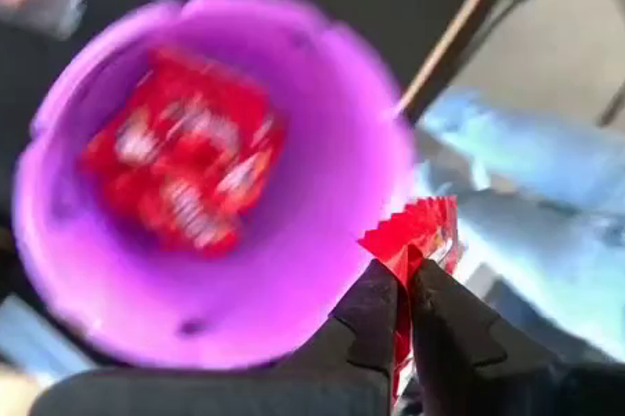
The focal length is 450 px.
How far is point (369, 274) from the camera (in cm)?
9.4
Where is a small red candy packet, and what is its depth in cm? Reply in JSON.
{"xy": [181, 155], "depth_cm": 27.6}
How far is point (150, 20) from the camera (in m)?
0.163
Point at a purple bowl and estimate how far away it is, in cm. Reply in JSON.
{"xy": [179, 310], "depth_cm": 25.5}
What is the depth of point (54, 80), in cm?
26.1
